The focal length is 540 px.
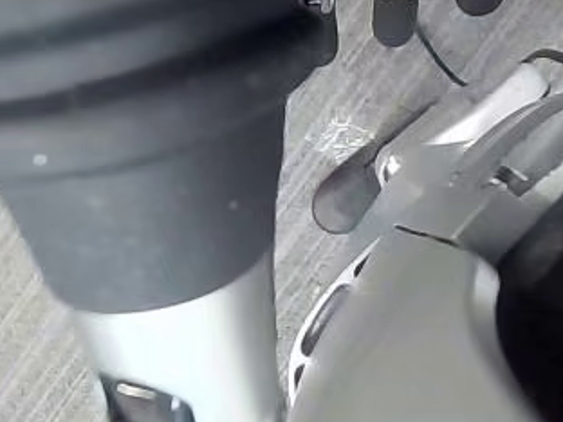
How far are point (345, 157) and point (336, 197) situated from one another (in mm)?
47

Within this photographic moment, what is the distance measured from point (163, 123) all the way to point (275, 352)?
0.124 feet

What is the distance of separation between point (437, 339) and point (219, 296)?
0.064 meters

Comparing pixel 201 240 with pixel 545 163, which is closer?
pixel 201 240

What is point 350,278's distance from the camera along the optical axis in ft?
0.587

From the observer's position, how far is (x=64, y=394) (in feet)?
2.384

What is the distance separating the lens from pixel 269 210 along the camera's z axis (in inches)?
2.44

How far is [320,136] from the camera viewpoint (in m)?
0.623

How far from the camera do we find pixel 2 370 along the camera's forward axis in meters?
0.724

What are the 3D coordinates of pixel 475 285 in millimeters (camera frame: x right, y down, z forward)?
(40, 15, 117)

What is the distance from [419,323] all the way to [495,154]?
3.02 inches

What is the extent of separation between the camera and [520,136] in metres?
0.164

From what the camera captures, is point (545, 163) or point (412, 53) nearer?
point (545, 163)

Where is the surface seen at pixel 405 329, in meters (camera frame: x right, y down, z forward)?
(0.026, 0.024, 0.118)

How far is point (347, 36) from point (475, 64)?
14.4 centimetres

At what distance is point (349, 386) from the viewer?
11.1cm

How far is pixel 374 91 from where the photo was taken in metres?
0.608

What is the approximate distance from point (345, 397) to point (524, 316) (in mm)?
37

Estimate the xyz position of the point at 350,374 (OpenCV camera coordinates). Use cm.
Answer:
(1.4, 3.3, 11.4)

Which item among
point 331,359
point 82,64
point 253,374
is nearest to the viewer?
point 82,64

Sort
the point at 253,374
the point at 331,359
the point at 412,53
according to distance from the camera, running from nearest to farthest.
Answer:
the point at 253,374, the point at 331,359, the point at 412,53

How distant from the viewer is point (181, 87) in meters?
0.046

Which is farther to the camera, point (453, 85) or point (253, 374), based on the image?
point (453, 85)
